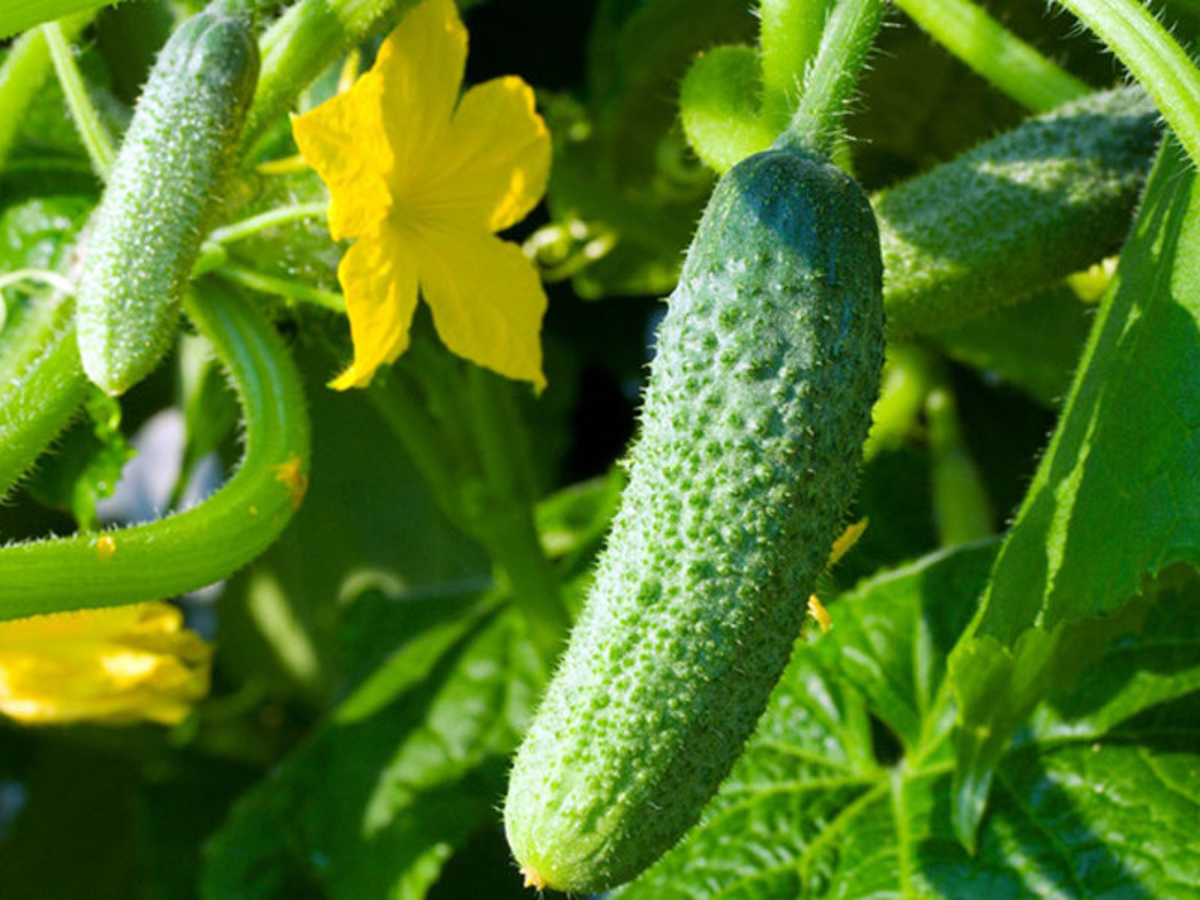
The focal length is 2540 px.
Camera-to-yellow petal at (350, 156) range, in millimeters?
378 millimetres.
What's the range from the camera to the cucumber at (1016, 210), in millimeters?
393 millimetres.
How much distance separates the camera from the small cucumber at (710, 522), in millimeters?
321 millimetres.
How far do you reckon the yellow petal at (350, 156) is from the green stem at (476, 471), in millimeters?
131 millimetres.
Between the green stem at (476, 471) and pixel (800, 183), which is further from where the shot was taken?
The green stem at (476, 471).
